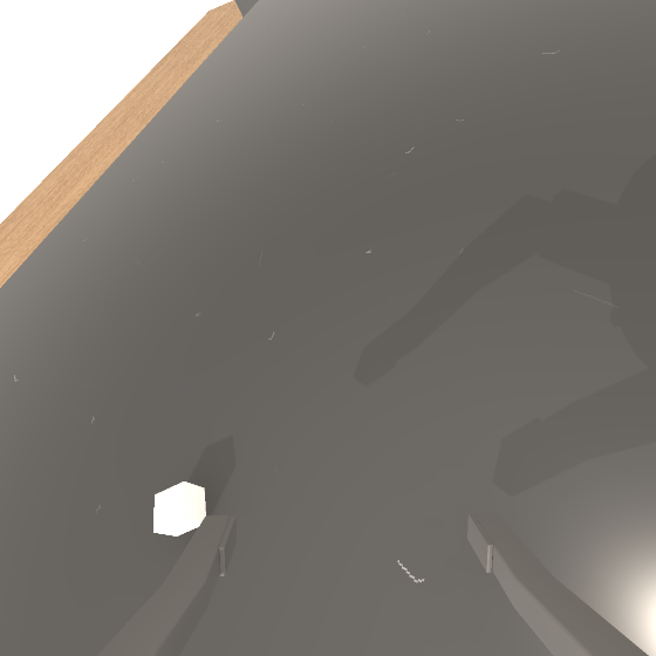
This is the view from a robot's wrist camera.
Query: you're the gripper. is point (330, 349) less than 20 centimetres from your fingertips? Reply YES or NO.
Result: YES
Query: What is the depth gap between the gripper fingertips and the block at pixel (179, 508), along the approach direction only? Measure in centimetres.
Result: Approx. 4.6 centimetres.
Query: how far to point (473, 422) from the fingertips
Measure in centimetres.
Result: I'd put it at 7.1 centimetres.
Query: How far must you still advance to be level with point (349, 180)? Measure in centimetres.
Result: 18.8 centimetres more.
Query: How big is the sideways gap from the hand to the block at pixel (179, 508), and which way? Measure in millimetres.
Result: Probably 78 millimetres left.
